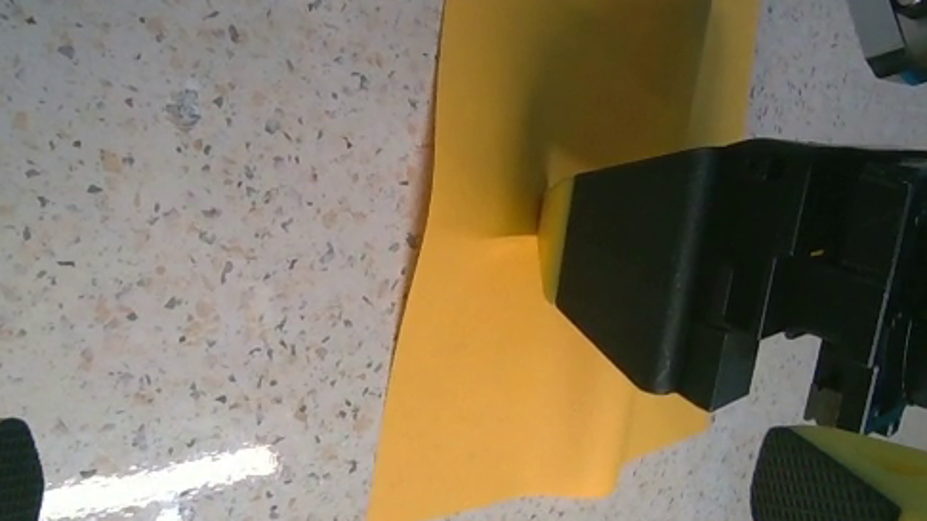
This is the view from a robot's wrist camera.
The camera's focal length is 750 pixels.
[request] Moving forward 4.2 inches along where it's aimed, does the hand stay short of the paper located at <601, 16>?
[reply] yes
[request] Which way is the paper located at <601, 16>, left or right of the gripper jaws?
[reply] Looks like right.
